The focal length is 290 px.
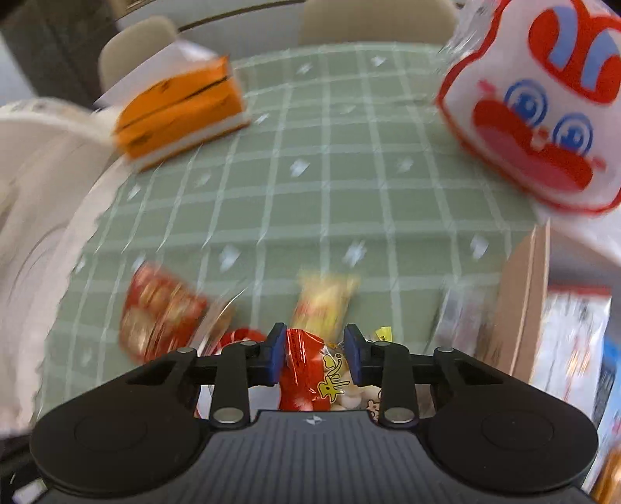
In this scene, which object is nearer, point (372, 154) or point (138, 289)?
point (138, 289)

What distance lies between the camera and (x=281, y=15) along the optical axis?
0.767 metres

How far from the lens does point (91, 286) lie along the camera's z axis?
0.234m

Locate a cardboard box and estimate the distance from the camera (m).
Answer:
(519,310), 0.135 m

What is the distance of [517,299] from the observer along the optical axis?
0.471 feet

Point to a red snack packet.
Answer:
[306,371]

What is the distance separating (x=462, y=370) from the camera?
0.250ft

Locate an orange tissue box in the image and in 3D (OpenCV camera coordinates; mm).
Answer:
[179, 113], at (-146, -160, 259)

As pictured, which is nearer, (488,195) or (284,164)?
(488,195)

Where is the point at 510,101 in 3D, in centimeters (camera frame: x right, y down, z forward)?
(15.3, -12.4, 16.0)

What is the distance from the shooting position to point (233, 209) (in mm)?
248

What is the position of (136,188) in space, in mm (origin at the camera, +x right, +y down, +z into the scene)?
(-208, -86, 287)

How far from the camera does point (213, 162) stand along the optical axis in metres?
0.283

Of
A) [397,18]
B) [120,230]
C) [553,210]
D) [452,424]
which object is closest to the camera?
[452,424]

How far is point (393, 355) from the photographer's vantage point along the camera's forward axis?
0.289 feet

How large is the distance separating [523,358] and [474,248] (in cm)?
10.8

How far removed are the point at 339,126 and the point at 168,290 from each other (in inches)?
9.04

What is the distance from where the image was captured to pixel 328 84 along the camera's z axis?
0.321m

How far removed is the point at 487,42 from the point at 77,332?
451 mm

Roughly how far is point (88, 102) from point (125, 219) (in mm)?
1367

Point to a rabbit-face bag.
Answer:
(544,115)
